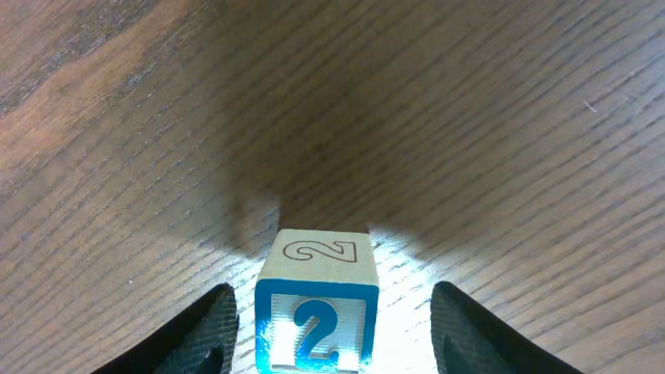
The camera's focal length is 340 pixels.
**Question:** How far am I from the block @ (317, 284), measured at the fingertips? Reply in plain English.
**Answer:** Straight-line range from the fingertips to the block @ (317, 284): 0.022 metres.

